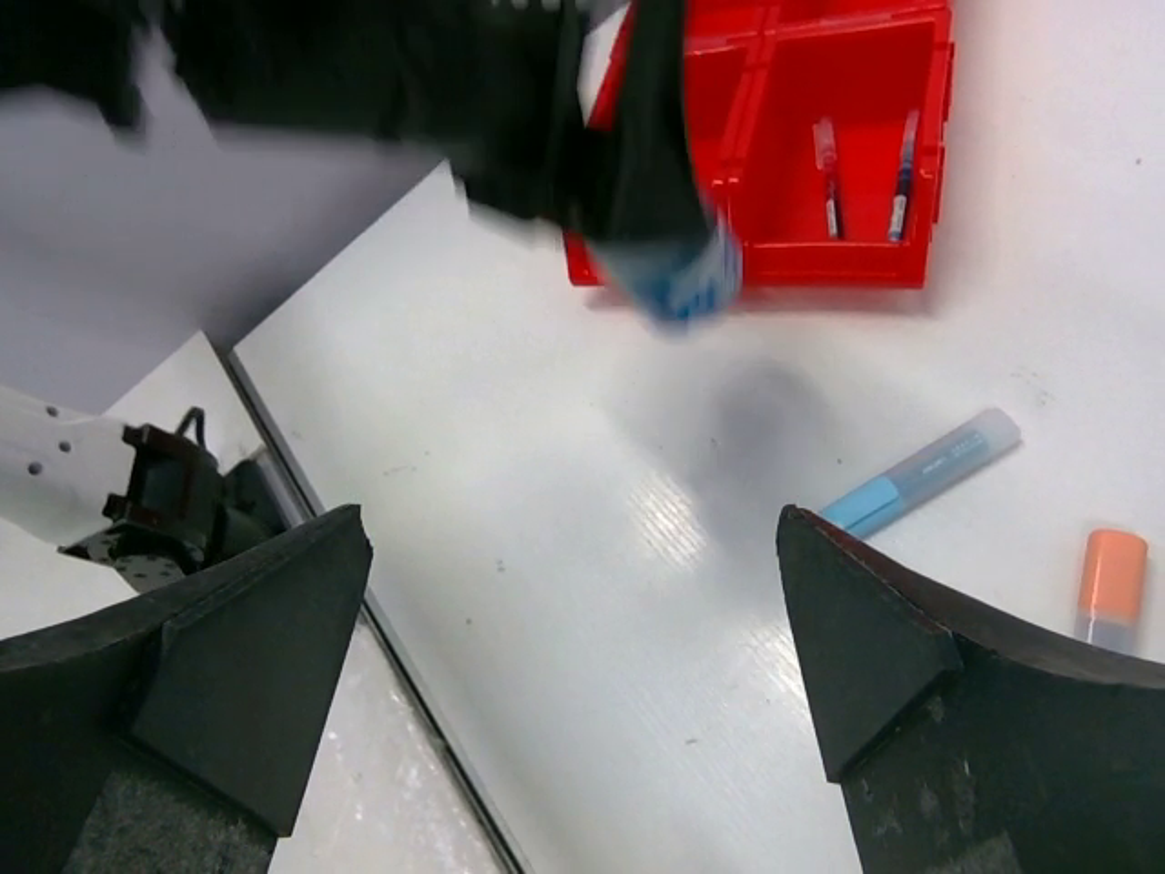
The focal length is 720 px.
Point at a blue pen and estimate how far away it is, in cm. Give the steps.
Pixel: (880, 501)
Endpoints: (910, 455), (935, 496)
Size in pixels = sqrt((935 - 910)^2 + (496 - 455)^2) = 48 px
Real size ≈ 2.5 cm
Distance = focal length * real size / size in pixels = 720 * 2.5 / 48 = 37.5 cm
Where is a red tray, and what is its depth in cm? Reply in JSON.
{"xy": [770, 68], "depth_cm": 48.3}
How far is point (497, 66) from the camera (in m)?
0.24
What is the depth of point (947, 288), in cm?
44.5
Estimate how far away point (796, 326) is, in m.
0.47
